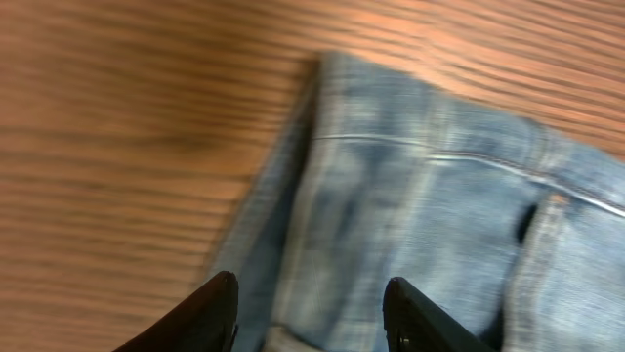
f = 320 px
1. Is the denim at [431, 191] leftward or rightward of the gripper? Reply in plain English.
The lateral correction needed for the denim at [431, 191] is to the right.
